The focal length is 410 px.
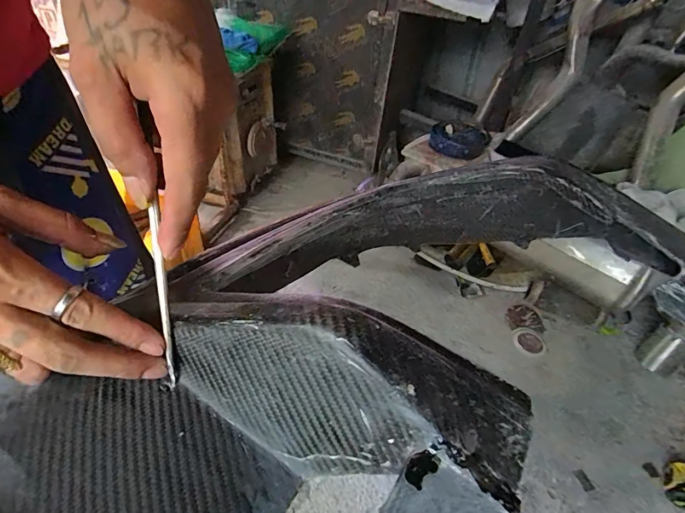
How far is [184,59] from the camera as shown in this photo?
16.8 centimetres

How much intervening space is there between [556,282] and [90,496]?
1.403 meters

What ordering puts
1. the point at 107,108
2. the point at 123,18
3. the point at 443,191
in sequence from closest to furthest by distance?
the point at 123,18
the point at 107,108
the point at 443,191

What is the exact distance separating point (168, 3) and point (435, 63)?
2650mm

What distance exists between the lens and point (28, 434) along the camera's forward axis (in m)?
0.193

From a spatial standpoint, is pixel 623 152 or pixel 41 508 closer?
pixel 41 508

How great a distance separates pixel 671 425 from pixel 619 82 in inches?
58.37

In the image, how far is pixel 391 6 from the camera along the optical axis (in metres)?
1.640

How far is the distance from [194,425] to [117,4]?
0.672 feet

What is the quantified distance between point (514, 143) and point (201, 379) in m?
1.589

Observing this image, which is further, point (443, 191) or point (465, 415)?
point (443, 191)

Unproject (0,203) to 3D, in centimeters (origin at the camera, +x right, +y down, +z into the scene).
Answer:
(-18.2, -2.8, 20.4)

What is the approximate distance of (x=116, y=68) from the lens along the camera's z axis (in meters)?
0.175

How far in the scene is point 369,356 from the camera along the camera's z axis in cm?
18.9

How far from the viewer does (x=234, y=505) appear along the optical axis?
0.197 meters

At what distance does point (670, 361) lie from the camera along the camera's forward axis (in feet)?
4.357

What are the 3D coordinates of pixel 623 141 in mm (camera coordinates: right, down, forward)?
(1099, -452, 1673)

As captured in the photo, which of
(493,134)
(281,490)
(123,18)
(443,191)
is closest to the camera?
(123,18)

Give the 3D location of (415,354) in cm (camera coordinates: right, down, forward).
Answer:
(3.4, 4.7, 19.7)

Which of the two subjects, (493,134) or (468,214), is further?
(493,134)

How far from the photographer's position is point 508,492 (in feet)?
0.585

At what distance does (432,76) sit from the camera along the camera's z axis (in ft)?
8.299

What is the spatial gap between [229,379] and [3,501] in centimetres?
10.9
